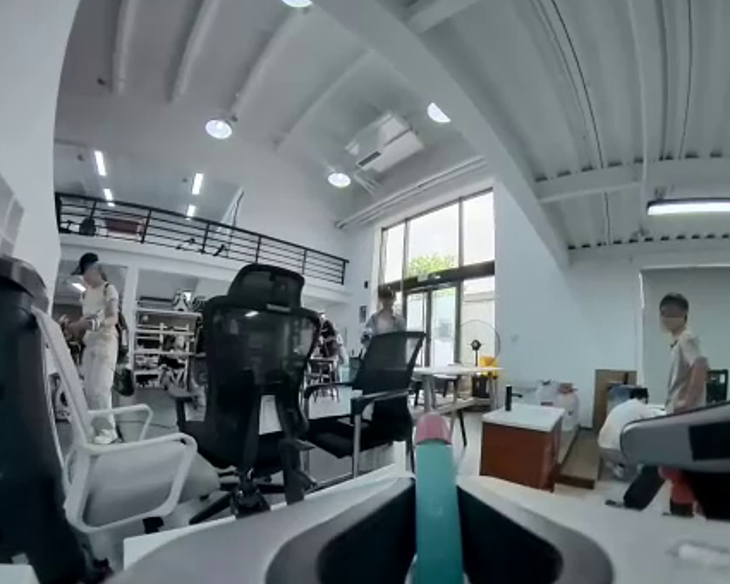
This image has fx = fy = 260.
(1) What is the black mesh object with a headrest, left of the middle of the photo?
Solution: It is an office chair.
(2) Compare the depth of the point at (584, 270) and the point at (370, 133); which is closer to the camera?
Solution: the point at (584, 270)
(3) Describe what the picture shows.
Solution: A wide-angle view of a high-ceilinged white room with office chairs, tables, shelves, a large window and several people, with a gripper holding a teal and pink object in the foreground.
(4) Is the point at (189, 270) more in the foreground than the point at (498, 198)?
Solution: no
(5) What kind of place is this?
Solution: A large indoor workshop or office
(6) Give me the range from the camera to the mezzanine railing at (194, 227). (Unit: m)
Solution: 5.46m
